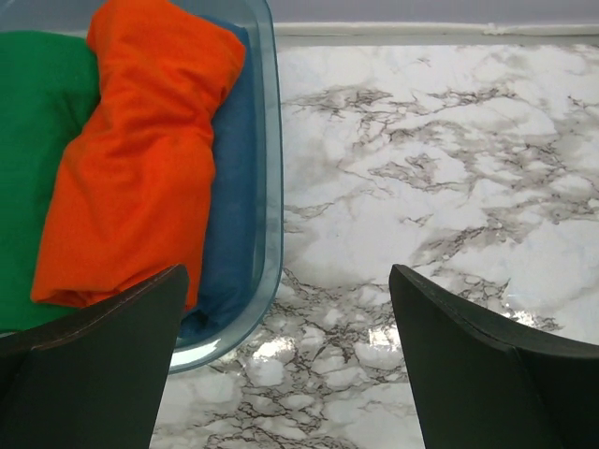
the blue t-shirt @ <234, 215> → the point at <530, 258> length: 27.5 cm
the green t-shirt @ <33, 140> depth (from camera): 24.1 cm
sensor-to-point at <149, 221> distance: 21.5 cm
closer to viewer the blue t-shirt @ <234, 215> vs the point at <515, 414>: the point at <515, 414>
closer to viewer the orange-red t-shirt @ <140, 168> vs the point at <330, 76>: the orange-red t-shirt @ <140, 168>
the point at <556, 125> depth: 39.6 cm
proximity winner the point at <133, 422> vs the point at <530, 258>: the point at <133, 422>
the point at <174, 365> z-depth: 22.2 cm
